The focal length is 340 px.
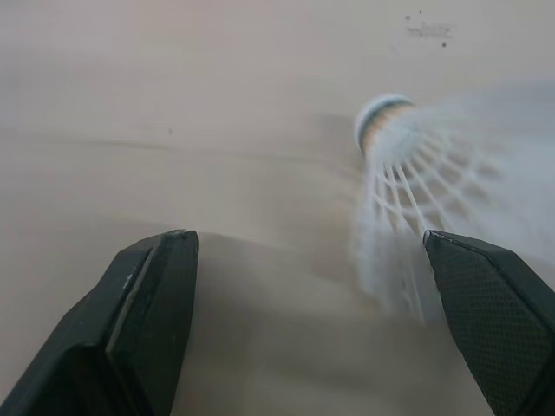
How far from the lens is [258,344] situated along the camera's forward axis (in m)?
0.091

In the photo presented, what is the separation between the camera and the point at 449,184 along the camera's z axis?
0.379 feet

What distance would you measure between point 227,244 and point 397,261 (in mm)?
52

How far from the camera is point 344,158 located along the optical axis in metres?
0.135

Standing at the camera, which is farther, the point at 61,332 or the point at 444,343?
the point at 444,343

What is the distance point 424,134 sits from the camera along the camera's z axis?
12.7cm

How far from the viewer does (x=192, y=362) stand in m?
0.088

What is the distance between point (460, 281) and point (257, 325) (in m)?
0.053

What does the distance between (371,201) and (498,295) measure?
0.167 feet

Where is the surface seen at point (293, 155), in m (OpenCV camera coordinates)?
(0.006, -0.022, 0.136)

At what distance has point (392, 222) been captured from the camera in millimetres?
107

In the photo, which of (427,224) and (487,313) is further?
(427,224)

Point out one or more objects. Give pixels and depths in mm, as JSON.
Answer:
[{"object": "shuttlecock", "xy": [408, 172], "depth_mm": 117}]

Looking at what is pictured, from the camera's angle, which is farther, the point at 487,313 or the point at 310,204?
the point at 310,204

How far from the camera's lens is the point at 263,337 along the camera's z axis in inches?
3.64

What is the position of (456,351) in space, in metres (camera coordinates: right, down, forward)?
(0.047, 0.037, 0.089)

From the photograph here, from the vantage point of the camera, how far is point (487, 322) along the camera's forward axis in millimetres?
70

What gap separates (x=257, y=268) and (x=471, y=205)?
0.073 metres
